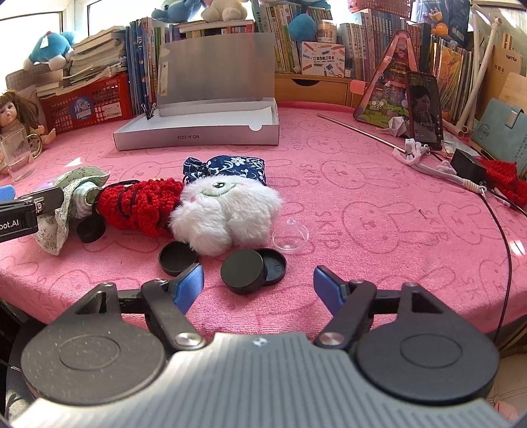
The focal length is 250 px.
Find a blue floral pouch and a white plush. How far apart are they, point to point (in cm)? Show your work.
Blue floral pouch: at (230, 165), depth: about 26.5 cm
White plush: at (224, 211), depth: about 19.6 cm
Offset in the image plane: about 5.0 cm
Depth offset = 26.5 - 19.6 = 6.9 cm
Distance = sqrt(offset in the image plane^2 + depth offset^2) = sqrt(5.0^2 + 6.9^2) = 8.5 cm
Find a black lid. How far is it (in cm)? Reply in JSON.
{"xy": [178, 258], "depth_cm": 19.0}
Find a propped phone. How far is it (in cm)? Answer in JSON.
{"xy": [425, 108], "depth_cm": 38.6}
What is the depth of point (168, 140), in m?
0.38
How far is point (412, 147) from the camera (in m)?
0.36
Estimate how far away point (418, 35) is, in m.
0.48
